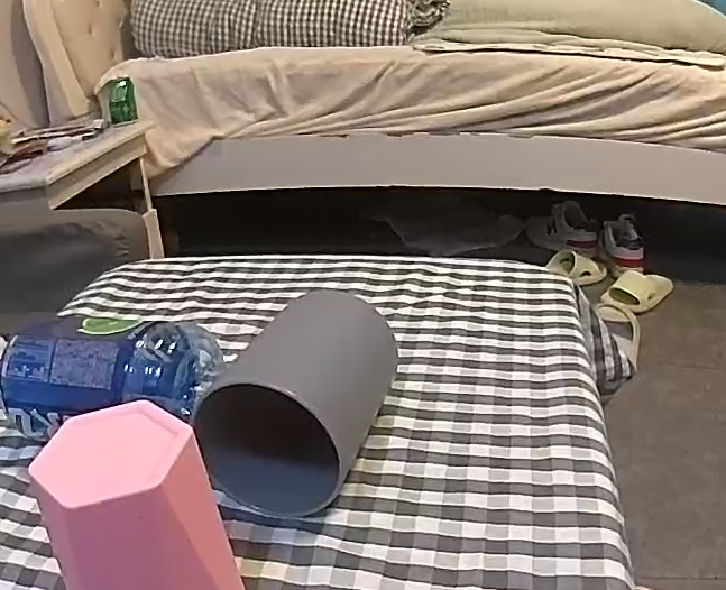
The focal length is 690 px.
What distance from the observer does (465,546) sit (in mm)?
270

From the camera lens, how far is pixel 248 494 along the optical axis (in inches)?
11.84

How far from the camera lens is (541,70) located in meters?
1.537

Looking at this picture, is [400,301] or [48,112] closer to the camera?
[400,301]

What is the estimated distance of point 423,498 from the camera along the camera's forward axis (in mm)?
299

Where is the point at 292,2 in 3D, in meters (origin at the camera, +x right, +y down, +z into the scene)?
(-0.191, -0.795, 1.746)

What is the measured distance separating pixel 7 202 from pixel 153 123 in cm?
48.7

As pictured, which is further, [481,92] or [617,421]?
[481,92]

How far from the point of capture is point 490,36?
5.994 feet

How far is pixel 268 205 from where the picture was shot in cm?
222.5

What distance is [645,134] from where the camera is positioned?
1.514 metres

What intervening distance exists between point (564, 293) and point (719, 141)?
1256mm

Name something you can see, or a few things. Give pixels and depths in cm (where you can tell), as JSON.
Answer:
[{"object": "grey cup", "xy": [300, 404]}, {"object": "pink six-sided cup", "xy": [148, 559], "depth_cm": 18.2}]

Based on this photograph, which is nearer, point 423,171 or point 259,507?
point 259,507

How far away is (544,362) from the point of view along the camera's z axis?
15.89 inches

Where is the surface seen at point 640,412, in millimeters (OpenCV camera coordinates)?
(517, 205, 1205)

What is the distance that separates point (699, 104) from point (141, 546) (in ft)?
5.368

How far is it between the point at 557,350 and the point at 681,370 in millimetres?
1065
